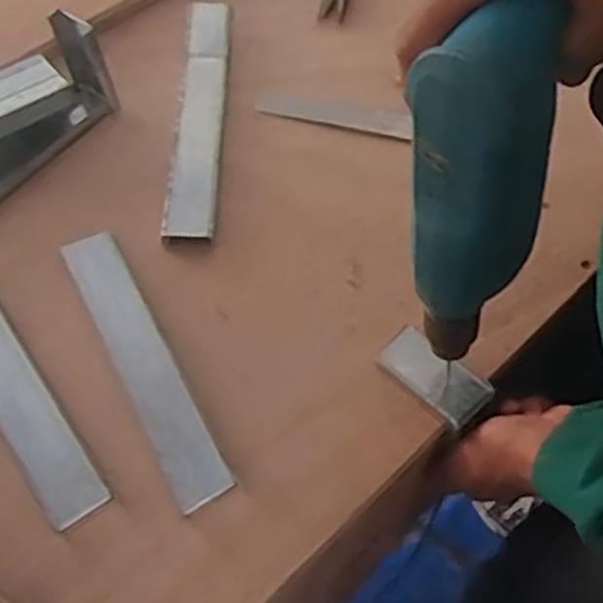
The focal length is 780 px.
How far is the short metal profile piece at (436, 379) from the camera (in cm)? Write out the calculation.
Endpoints: (392, 339), (477, 413)
Actual size ≈ 7.6 cm
Size in pixels = √((477 - 392)² + (413 - 339)²) = 113 px
Distance = focal length × actual size / size in pixels = 780 × 7.6 / 113 = 52.5 cm
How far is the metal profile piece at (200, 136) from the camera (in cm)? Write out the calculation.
Endpoints: (216, 2), (186, 238)
Actual size ≈ 19.7 cm
Size in pixels = √((216 - 186)² + (238 - 2)²) = 238 px
Distance = focal length × actual size / size in pixels = 780 × 19.7 / 238 = 64.6 cm
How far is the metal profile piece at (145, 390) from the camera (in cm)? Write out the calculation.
Endpoints: (80, 240), (211, 500)
Actual size ≈ 20.0 cm
Size in pixels = √((211 - 80)² + (500 - 240)²) = 291 px
Distance = focal length × actual size / size in pixels = 780 × 20.0 / 291 = 53.6 cm
